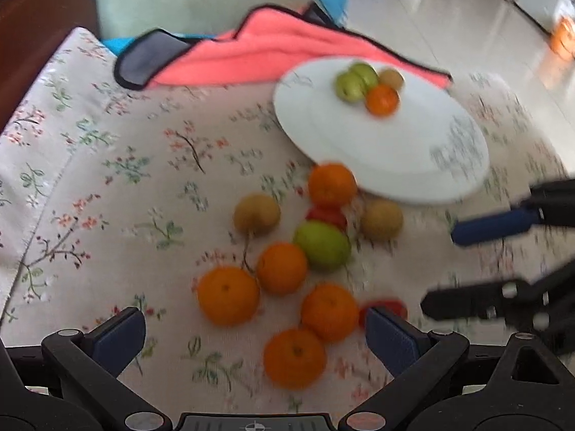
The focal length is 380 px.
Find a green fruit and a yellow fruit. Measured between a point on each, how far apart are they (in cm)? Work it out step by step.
Green fruit: at (327, 248), depth ≈ 21.8 cm
Yellow fruit: at (256, 214), depth ≈ 23.1 cm
Difference in the image plane ≈ 4.6 cm
Depth difference = 23.1 − 21.8 = 1.3 cm
Total distance = √(difference in the image plane² + depth difference²) = √(4.6² + 1.3²) = 4.8 cm
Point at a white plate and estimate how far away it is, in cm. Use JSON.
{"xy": [423, 154], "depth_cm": 30.5}
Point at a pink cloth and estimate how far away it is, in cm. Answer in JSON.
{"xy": [274, 40], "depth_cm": 35.2}
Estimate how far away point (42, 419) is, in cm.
5.1
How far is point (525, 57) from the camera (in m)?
1.430
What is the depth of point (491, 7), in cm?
187.5
